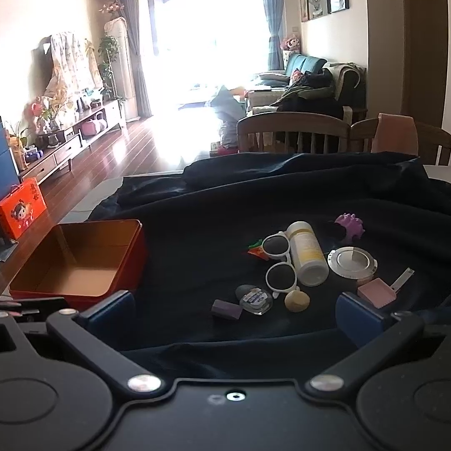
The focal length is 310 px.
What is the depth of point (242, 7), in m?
3.962
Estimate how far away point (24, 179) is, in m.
2.180
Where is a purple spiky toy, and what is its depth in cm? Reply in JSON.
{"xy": [349, 225], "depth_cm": 46.9}
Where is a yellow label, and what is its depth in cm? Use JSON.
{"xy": [308, 252], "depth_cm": 41.9}
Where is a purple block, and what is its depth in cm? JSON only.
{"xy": [226, 309], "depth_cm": 38.2}
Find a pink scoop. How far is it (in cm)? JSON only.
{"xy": [379, 291], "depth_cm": 38.6}
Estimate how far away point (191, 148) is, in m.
3.343
